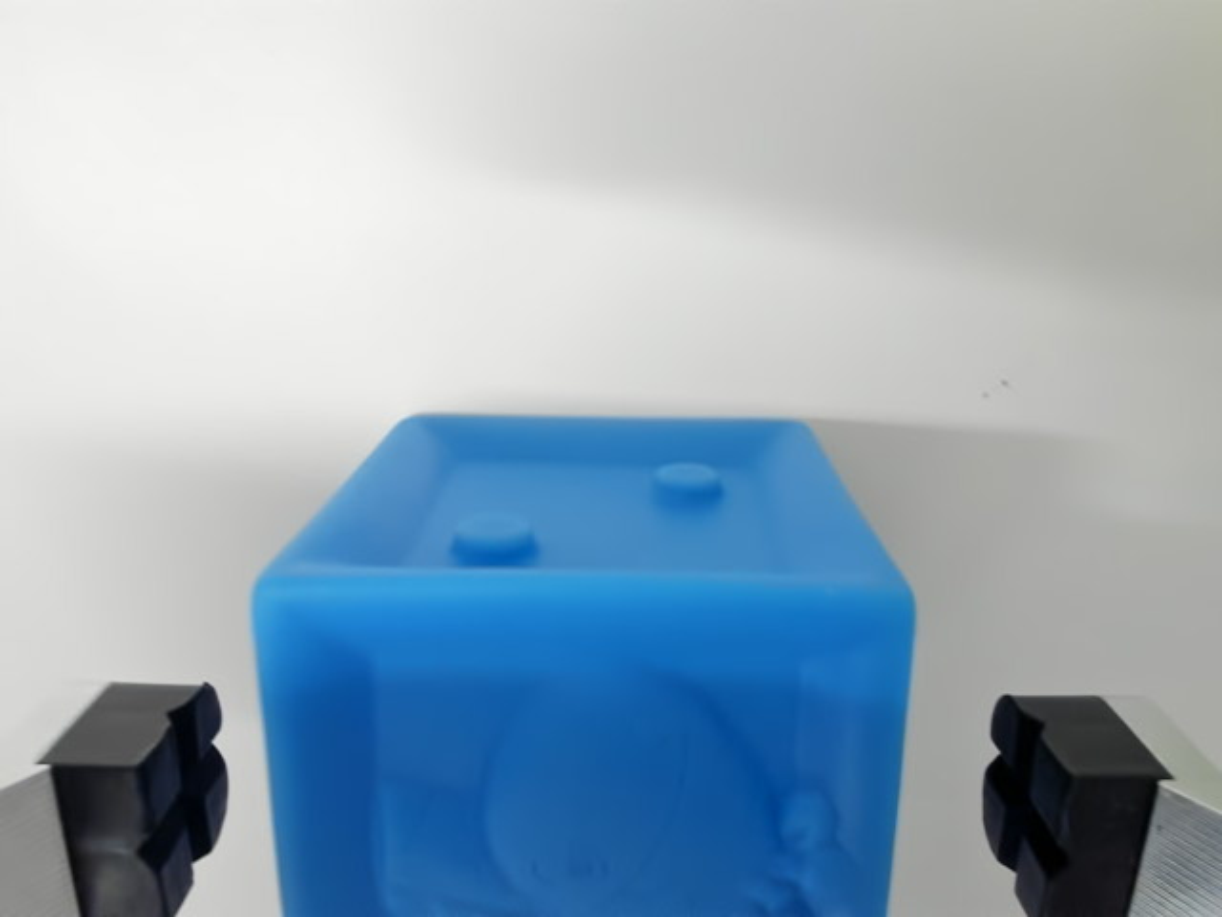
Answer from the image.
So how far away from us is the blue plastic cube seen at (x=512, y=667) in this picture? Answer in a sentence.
I'd estimate 8.4 centimeters.
